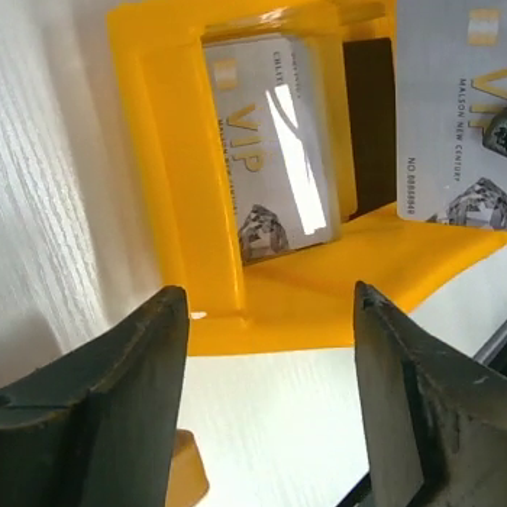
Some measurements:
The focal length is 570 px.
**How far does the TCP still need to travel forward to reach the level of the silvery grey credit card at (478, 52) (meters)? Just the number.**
0.07

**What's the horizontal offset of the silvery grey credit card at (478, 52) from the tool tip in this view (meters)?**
right: 0.06

